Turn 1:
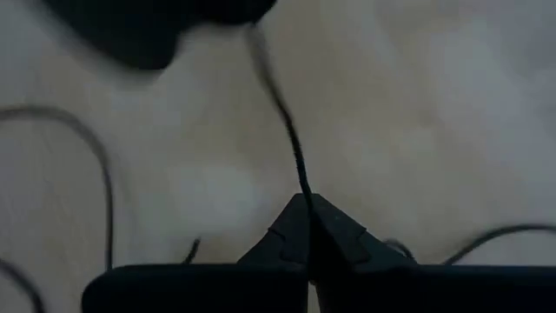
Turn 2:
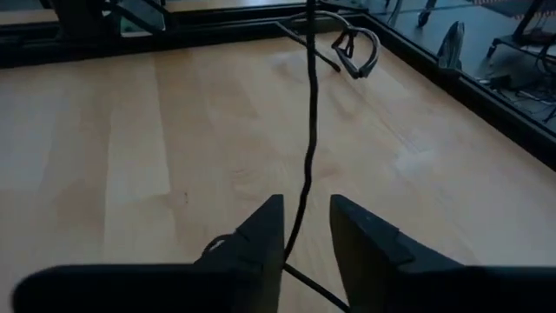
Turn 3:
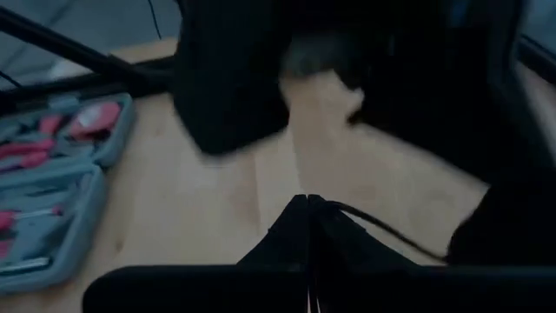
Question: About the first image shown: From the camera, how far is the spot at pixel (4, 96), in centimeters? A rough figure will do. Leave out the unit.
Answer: 14

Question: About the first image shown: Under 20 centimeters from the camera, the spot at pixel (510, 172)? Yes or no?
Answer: yes

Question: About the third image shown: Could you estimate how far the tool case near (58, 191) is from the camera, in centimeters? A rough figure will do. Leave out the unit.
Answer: 30

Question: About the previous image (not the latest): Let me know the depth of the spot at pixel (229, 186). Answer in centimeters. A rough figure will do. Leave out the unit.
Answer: 21

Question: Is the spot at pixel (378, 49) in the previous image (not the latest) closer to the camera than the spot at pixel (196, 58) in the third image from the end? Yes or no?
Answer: no

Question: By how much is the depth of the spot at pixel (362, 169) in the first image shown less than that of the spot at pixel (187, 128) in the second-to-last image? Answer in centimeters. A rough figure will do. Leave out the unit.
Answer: 13

